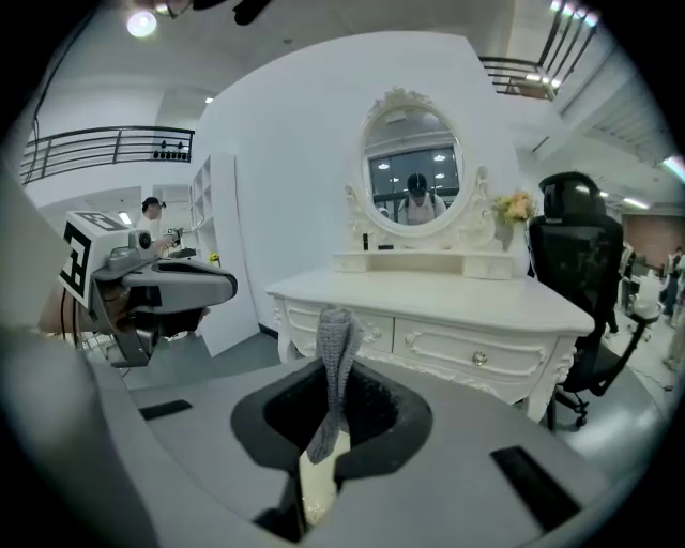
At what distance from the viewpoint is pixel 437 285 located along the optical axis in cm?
43.4

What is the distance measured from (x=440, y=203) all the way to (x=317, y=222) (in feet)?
2.075

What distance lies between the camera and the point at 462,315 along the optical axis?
26.5 centimetres

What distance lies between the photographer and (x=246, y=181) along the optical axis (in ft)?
3.891

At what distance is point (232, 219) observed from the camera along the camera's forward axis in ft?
4.362

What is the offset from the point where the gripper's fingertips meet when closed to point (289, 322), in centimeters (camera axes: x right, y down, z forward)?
(-17.0, 11.0, 44.9)

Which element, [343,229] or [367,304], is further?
[343,229]

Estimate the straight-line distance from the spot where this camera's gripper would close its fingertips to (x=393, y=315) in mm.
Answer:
282

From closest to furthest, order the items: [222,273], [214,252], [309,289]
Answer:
[222,273], [309,289], [214,252]

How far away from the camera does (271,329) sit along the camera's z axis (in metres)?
1.496

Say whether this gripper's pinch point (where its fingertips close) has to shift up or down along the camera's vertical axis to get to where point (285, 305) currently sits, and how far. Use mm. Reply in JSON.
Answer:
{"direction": "down", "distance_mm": 47}

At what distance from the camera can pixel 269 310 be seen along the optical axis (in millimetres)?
1429

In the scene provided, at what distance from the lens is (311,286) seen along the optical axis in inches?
21.25

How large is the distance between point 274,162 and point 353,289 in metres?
1.110

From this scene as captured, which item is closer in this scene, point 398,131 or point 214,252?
point 398,131

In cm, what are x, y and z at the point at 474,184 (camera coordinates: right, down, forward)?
(51.3, -35.1, 46.0)

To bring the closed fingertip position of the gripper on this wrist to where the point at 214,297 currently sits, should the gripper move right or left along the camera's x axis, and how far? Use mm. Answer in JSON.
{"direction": "left", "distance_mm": 111}

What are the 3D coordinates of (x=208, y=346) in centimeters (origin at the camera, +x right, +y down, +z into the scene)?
(-118.5, 62.6, 116.8)

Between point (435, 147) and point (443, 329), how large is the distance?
2.377 ft

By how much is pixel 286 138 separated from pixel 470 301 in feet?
4.312

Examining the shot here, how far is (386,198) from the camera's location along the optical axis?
2.257ft

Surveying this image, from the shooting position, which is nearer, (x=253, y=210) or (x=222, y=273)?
(x=222, y=273)

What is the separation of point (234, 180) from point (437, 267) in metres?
1.795

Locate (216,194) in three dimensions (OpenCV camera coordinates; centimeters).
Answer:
(-110.5, -74.9, 116.7)

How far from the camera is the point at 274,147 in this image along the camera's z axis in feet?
3.081

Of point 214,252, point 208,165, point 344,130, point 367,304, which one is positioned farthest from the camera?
point 214,252

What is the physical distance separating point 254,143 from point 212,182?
0.506 metres
